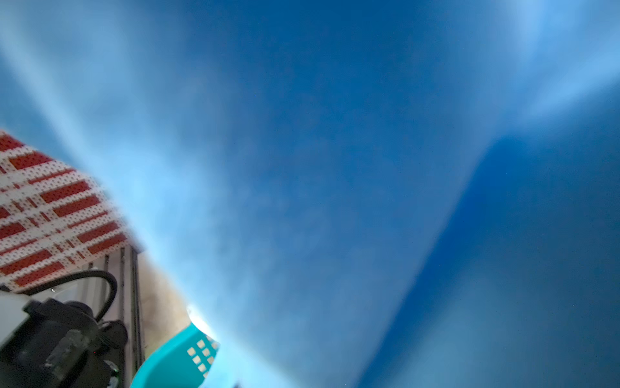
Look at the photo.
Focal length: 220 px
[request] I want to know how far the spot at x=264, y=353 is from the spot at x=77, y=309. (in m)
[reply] 0.327 metres.
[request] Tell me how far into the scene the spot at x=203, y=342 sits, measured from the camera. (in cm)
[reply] 24.2 centimetres.
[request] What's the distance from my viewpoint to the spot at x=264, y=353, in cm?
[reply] 6.8 centimetres.
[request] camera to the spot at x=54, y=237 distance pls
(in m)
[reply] 0.449 metres.
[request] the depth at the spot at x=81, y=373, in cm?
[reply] 25.8 centimetres.
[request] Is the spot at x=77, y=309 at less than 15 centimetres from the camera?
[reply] No.
